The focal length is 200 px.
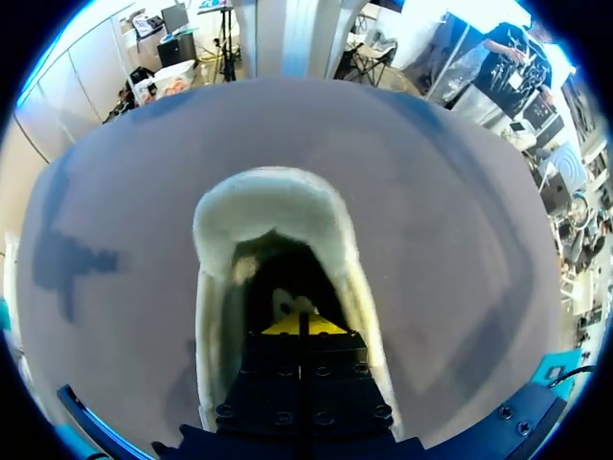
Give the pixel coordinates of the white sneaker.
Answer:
(273, 206)

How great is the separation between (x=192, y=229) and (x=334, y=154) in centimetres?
16.1

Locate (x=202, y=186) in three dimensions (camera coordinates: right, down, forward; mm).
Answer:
(-100, -47, 176)

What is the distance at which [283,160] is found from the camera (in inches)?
7.62

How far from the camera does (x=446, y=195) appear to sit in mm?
207

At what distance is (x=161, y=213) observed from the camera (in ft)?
0.533

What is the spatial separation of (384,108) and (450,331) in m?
0.310

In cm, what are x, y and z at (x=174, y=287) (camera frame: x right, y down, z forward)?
(-11.1, 4.5, 14.3)

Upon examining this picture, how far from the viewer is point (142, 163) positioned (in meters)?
0.179

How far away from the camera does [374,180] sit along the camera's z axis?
19.8cm

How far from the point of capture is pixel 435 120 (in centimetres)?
26.8

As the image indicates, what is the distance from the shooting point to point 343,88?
25.7 cm

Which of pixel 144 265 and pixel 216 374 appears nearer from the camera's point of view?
pixel 216 374

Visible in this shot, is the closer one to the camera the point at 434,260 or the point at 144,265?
the point at 144,265

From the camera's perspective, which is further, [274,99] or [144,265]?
[274,99]

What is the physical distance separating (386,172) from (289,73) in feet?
1.668

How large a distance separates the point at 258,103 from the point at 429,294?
0.301m

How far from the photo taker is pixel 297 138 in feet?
0.676
